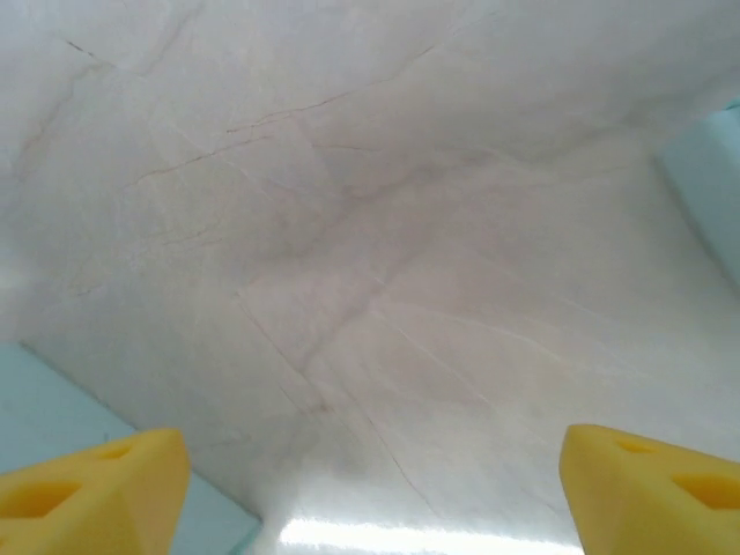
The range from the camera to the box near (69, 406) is 7.7in.
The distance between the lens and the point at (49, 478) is 2.8in.
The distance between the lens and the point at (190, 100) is 7.6in.
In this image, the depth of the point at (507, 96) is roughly 6.2in.
